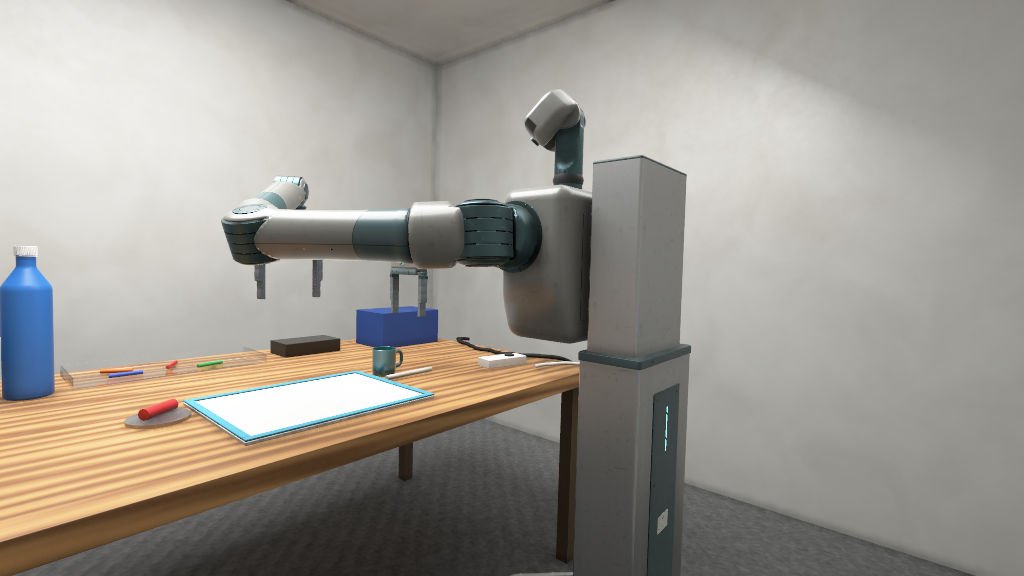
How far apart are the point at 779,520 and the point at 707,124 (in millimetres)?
1840

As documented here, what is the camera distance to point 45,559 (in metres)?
0.639

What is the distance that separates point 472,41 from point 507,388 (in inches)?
102.74

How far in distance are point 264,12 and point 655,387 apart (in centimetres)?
294.7

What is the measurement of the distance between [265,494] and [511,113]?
8.350 ft

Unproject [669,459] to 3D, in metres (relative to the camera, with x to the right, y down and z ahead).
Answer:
(0.299, 0.326, 0.907)

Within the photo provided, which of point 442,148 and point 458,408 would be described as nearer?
point 458,408

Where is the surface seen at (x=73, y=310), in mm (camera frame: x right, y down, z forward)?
(-1929, 99, 2099)

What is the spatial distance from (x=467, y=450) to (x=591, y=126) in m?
2.000

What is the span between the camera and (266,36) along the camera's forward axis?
2646 mm

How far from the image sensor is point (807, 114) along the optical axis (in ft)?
6.718

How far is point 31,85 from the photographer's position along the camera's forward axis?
6.441ft

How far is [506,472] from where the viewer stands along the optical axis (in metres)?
2.493

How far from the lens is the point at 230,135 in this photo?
8.319 ft

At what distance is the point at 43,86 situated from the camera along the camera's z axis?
199.0 centimetres

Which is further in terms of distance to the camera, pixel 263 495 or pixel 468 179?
pixel 468 179

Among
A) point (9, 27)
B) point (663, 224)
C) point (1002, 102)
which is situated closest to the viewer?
point (663, 224)

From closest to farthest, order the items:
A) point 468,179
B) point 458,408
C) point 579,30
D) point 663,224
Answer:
point 663,224 < point 458,408 < point 579,30 < point 468,179

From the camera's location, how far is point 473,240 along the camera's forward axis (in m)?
0.798

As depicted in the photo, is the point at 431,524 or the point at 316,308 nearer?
the point at 431,524

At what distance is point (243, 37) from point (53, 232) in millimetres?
1328

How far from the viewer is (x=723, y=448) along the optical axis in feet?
7.546

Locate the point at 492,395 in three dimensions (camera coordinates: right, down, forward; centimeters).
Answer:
(-5.5, 30.1, 133.7)
